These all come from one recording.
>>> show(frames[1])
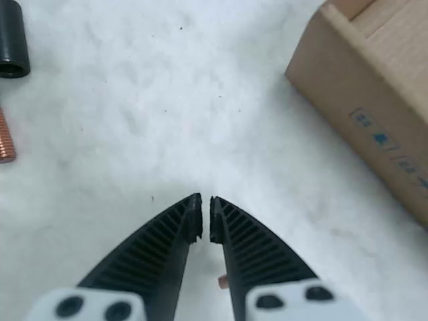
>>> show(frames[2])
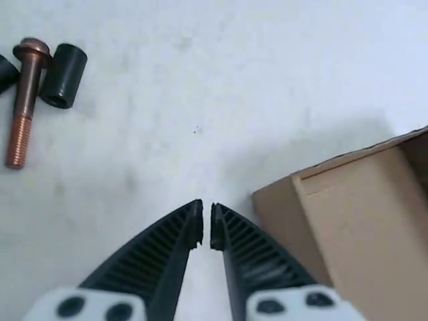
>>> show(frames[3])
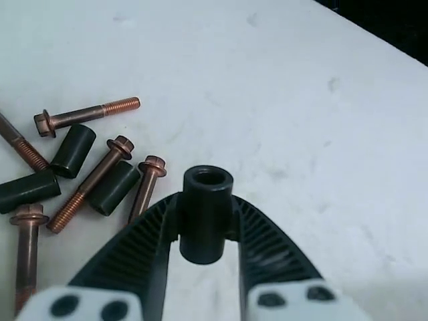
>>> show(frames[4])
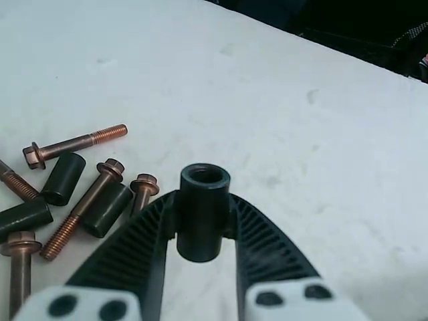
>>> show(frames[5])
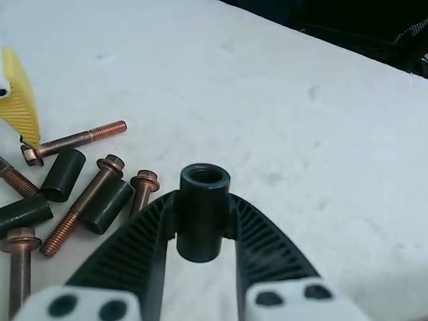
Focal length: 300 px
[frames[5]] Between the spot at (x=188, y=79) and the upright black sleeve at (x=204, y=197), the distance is 22.2 centimetres.
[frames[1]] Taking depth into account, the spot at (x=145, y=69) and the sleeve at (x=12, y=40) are 6.2 centimetres apart.
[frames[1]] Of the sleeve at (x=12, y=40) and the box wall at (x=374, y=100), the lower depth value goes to the box wall.
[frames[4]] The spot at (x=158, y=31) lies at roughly 37.7 centimetres from the camera.
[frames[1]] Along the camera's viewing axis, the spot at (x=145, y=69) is 15.5 centimetres out.
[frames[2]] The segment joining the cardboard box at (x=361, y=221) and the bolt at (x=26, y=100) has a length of 22.0 centimetres.
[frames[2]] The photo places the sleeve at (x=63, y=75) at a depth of 16.7 centimetres.
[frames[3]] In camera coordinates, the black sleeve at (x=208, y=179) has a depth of 13.5 centimetres.
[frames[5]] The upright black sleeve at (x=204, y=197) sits 11.9 centimetres from the camera.
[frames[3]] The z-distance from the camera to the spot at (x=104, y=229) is 19.6 centimetres.
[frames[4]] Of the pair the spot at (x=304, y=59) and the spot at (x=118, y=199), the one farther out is the spot at (x=304, y=59).
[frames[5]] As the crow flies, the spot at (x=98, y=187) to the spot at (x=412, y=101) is 36.1 centimetres.
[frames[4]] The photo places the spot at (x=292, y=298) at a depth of 7.6 centimetres.
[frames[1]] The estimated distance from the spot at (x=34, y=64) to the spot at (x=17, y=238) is 8.8 centimetres.
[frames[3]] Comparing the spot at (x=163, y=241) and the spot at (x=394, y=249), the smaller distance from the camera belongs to the spot at (x=163, y=241).
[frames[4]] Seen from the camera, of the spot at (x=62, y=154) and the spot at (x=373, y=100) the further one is the spot at (x=373, y=100).
